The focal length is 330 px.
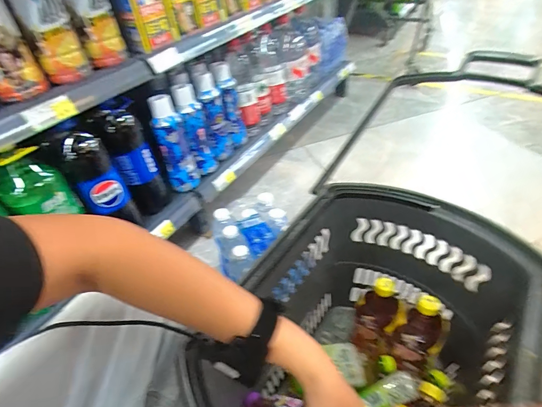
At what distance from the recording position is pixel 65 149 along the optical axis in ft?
2.333

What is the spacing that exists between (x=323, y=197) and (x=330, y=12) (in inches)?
77.12

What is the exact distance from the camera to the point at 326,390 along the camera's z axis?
0.285 metres

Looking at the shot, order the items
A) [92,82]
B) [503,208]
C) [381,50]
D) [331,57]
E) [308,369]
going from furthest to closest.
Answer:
[381,50] > [331,57] > [503,208] > [92,82] > [308,369]

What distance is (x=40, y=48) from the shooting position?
0.607 metres

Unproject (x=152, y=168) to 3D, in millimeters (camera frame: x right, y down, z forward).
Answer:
(-317, -94, 867)

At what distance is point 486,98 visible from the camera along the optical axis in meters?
1.803

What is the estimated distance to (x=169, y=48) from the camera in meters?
0.835

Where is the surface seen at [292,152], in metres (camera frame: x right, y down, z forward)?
(0.094, -0.224, 1.438)

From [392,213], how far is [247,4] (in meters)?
0.808

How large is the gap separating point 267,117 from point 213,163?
1.193ft

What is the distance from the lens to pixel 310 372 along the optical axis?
0.282 meters

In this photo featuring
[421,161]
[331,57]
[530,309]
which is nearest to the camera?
[530,309]

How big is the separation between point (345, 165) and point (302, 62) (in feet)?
1.613

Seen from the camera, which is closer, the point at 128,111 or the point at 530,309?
the point at 530,309

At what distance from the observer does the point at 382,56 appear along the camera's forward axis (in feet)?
7.998

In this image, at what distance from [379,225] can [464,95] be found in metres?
1.637

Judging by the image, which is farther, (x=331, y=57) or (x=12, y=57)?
(x=331, y=57)

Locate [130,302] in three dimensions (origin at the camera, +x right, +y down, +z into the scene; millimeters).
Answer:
(-117, 82, 269)

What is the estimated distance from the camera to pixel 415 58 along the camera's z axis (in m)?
1.923

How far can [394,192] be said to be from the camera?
0.571 metres

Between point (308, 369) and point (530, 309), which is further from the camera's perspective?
point (530, 309)

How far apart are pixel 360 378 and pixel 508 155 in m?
1.241
